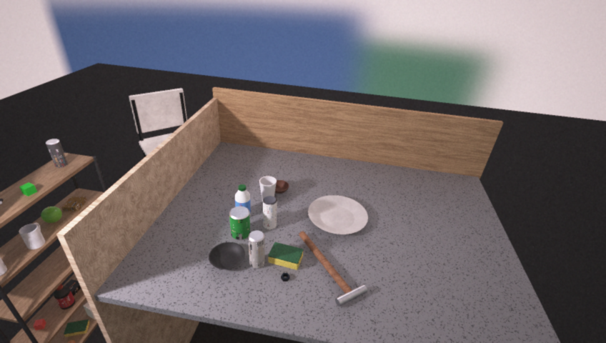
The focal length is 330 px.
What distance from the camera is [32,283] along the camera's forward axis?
158.5 centimetres

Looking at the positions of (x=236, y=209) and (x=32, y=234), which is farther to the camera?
(x=32, y=234)

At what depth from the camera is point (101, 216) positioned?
1.016m

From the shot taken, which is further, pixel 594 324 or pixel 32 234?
pixel 594 324

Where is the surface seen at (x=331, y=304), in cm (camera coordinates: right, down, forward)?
(9.1, 42.0, 105.0)

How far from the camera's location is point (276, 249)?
3.889ft

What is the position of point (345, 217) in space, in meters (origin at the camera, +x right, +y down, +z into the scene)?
(0.179, 0.194, 1.401)

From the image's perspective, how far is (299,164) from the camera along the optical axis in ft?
5.716

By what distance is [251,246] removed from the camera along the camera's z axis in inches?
43.29

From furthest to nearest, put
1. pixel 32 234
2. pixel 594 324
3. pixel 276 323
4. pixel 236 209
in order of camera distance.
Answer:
pixel 594 324
pixel 32 234
pixel 236 209
pixel 276 323

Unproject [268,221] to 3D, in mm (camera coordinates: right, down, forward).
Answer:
(-134, 192, 1288)

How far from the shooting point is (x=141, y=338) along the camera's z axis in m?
1.344

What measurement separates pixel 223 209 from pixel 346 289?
0.623m

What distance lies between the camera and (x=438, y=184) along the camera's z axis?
166.6cm

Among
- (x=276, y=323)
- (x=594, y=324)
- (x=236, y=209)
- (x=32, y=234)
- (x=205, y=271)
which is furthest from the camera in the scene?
(x=594, y=324)

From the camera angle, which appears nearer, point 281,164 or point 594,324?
point 281,164

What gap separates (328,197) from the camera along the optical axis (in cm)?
148.3

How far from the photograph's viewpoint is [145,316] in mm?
1353

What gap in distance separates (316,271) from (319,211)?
315 mm

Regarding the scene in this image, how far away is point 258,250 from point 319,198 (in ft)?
1.476

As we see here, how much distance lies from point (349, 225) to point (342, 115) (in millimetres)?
603

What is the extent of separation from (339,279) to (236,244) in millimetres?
384

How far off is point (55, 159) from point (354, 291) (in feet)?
4.922
